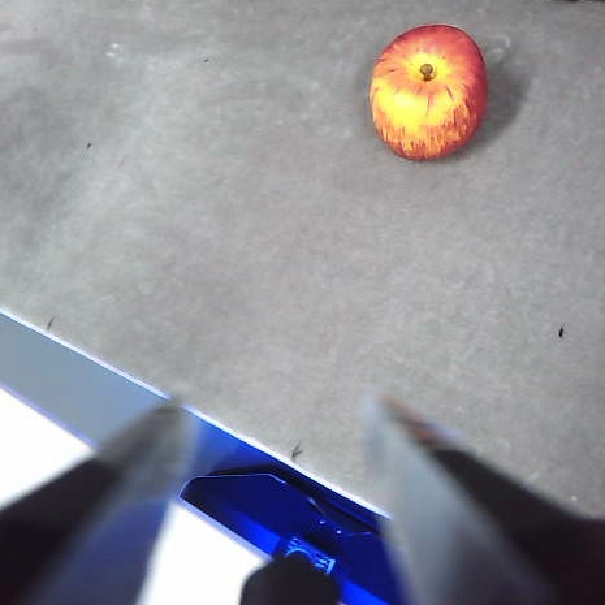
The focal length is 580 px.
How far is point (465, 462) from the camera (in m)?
0.098
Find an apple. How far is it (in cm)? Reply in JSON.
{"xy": [427, 91], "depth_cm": 32.9}
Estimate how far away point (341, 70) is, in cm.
43.5
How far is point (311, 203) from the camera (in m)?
0.402
